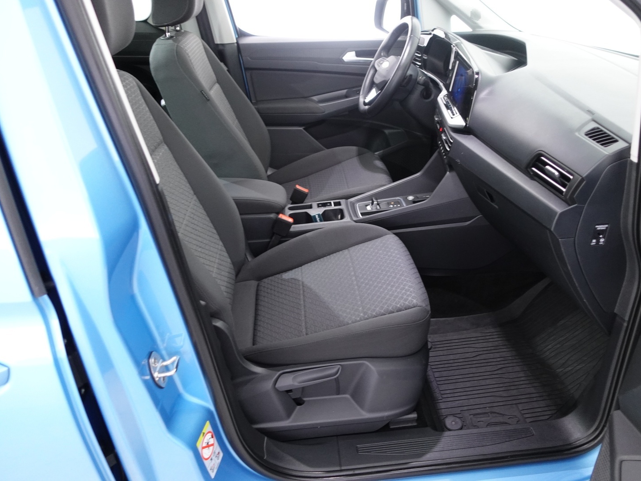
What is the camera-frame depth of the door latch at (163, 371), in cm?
72.3
